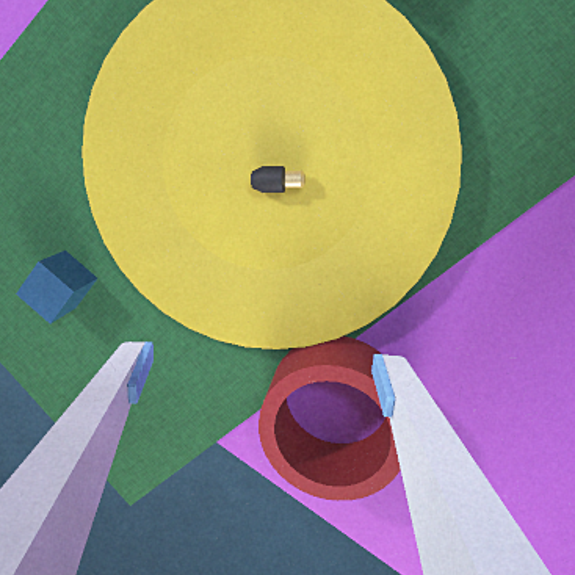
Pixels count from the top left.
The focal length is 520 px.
What distance separates the plug located at (276,179) from the spot at (499,448) (mm)? -> About 249mm, straight-line.
Find the distance between the plate located at (254,105) and the camera. Give it in mm. -> About 335mm.
Tell me the distance from the camera to the spot at (499,448). Give it in mm. -> Its depth is about 389mm.
the depth at the cube located at (57,285) (mm)? -> Close to 368mm.
Give an estimate of the distance between the plate located at (254,105) and the spot at (49,270). Give it in mm. -> That's roughly 188mm.
Is the plug located at (276,179) less than 710mm out from the lens? -> Yes.
